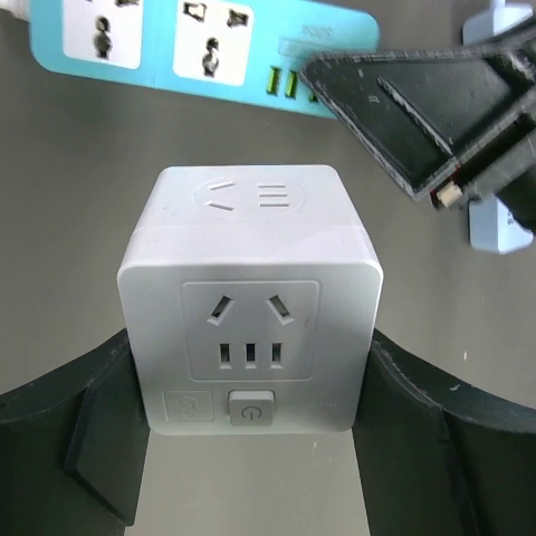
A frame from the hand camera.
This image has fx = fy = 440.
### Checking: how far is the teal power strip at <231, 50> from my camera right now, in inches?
8.8

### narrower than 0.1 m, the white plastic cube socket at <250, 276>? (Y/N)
Y

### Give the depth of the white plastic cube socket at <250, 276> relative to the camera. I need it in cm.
9.7

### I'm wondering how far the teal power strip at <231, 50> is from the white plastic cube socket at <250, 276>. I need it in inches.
6.7

